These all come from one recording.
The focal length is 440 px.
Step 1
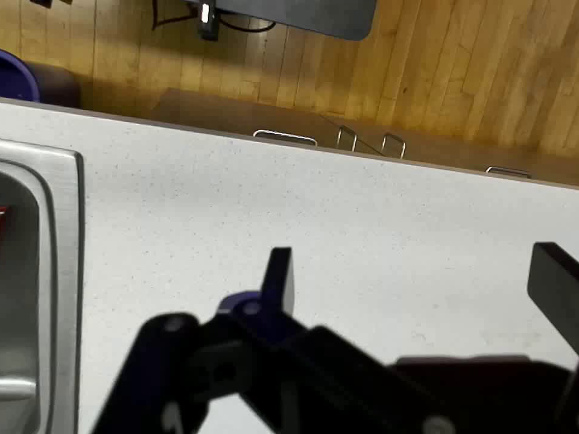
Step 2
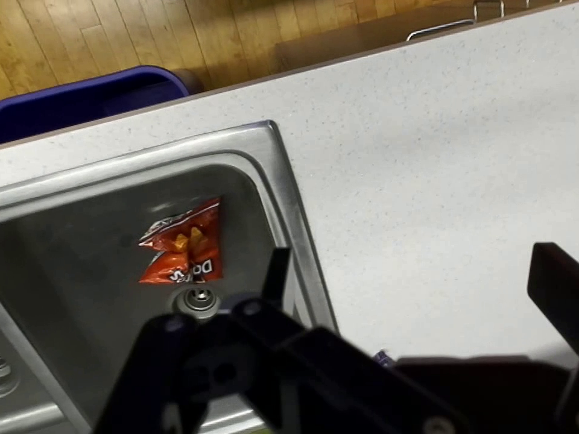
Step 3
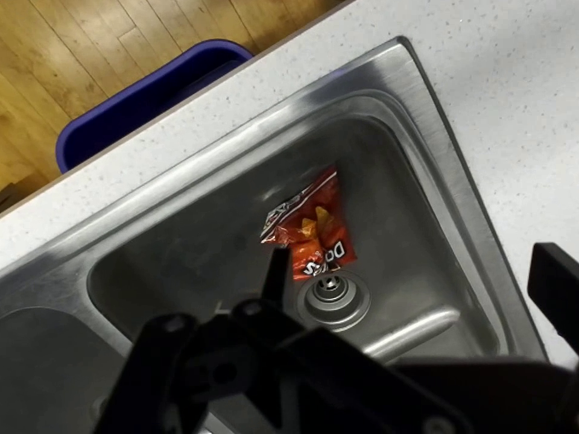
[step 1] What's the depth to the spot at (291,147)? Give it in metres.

0.583 m

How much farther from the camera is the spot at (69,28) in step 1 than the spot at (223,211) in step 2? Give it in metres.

0.536 m

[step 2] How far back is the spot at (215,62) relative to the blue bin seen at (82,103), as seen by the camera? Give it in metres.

0.320 m

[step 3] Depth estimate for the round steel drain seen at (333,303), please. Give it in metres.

0.697 m

